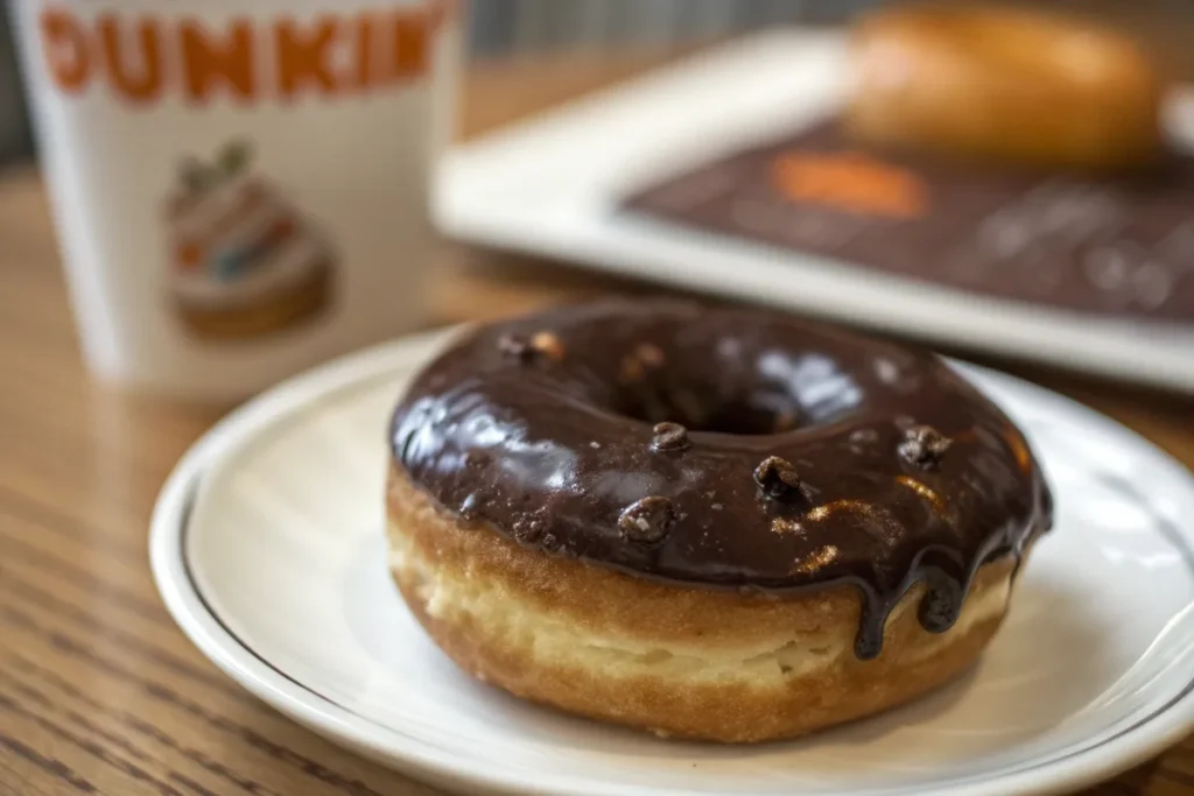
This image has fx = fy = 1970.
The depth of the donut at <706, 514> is 0.261 m.
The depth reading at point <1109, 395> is 0.381 m.
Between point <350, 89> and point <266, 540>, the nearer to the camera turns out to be point <266, 540>.
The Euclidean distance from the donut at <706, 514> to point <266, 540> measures 0.079 m.
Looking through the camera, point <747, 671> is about 0.265 m away.
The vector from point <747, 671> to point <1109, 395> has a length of 0.145 m.
